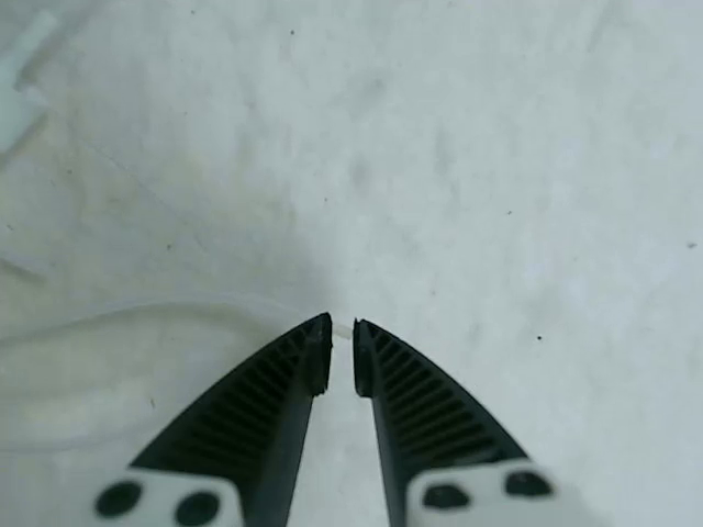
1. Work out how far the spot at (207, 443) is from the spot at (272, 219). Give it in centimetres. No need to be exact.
~9 cm
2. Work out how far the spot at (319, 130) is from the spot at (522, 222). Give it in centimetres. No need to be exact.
~8 cm
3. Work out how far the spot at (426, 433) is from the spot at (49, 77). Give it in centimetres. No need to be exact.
~16 cm
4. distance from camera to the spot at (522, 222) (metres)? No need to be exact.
~0.18 m
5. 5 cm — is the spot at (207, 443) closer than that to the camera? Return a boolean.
False
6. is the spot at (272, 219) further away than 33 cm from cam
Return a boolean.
False
